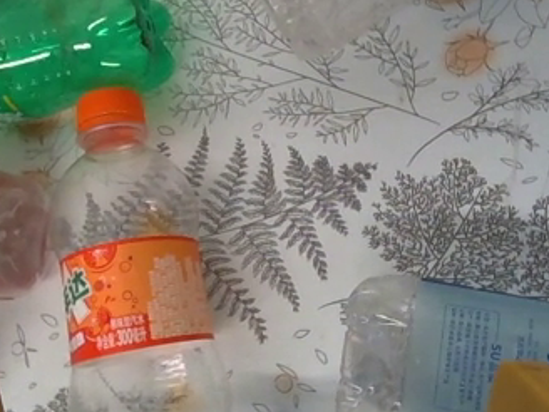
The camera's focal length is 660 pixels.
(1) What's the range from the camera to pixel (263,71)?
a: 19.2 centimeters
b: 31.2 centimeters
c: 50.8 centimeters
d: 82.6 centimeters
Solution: b
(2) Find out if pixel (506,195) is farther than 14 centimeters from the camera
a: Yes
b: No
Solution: a
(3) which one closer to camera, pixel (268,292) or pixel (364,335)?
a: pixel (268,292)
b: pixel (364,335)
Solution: b
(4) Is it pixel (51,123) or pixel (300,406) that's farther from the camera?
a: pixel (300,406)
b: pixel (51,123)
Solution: b
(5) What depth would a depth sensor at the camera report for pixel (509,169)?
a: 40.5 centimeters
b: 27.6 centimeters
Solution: b
